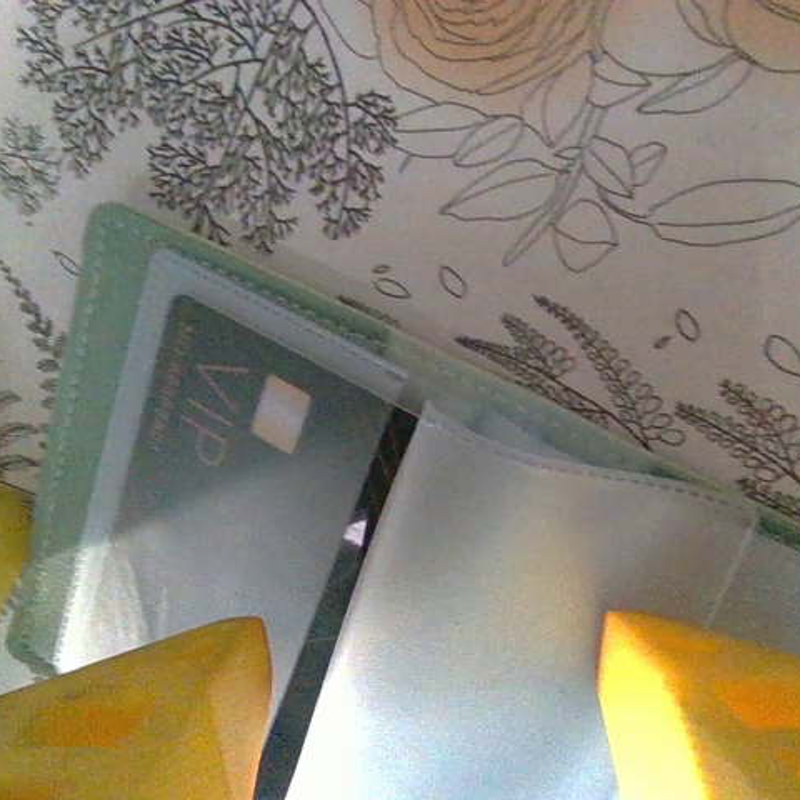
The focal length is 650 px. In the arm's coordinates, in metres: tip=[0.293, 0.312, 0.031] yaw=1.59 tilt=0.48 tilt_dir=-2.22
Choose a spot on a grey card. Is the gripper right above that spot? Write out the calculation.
Grey card: pixel (222, 450)
Where the gripper would land: (455, 619)
Error right in the image ~ -0.048 m
Error up in the image ~ 0.022 m
Image right, in the arm's axes = (cos(yaw), sin(yaw)) = (cos(1.59), sin(1.59)) = (-0.019, 1.000)
Image up, in the arm's axes = (-sin(yaw), cos(yaw)) = (-1.000, -0.019)
Move = error right * image right + error up * image up = -0.048 * (-0.019, 1.000) + 0.022 * (-1.000, -0.019) = (-0.021, -0.048) m
New position = tip + move = (0.293, 0.312) + (-0.021, -0.048) = (0.272, 0.264) m
Length of the move = sqrt((-0.021)**2 + (-0.048)**2) = 0.052 m
Lined up (within 0.02 m)? 0.052 >= 0.02, so no
